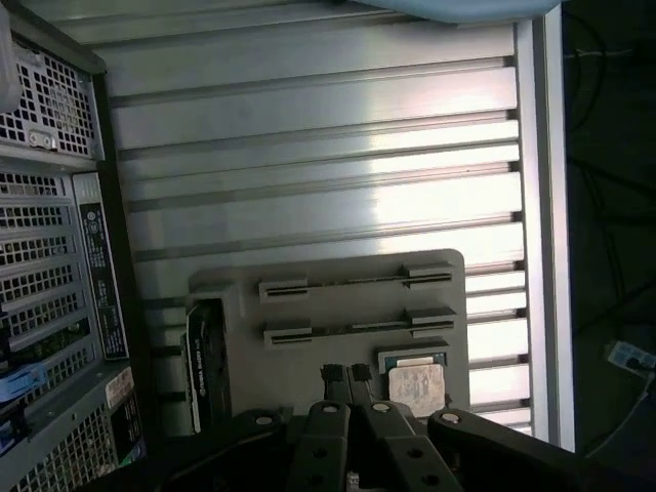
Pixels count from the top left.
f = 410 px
Estimate the distance between the camera and the surface at (612, 18). In mm, please. Number only. Answer: 1087
Estimate how far from the lens the surface at (560, 18) is. In mm, please. Number only. Answer: 305
Is the surface at (164, 67) more than 100 mm from where the picture was taken? Write 1 for yes and 0 for no. Answer: 1
Seen from the camera, which is farther off, the surface at (626, 81) or the surface at (119, 262)? Answer: surface at (626, 81)
Compute the norm of the vector from the surface at (560, 18) to the surface at (626, 81). In mm, please. Number only. Answer: 1072
How much distance separates the camera from the surface at (100, 446) (mm)? Number only. Answer: 262
What's the z-distance of the surface at (654, 214) from the camera (mm)? Number only. Answer: 1094
distance the surface at (654, 214) and the surface at (164, 67)
In mm, please. Number only. Answer: 1293
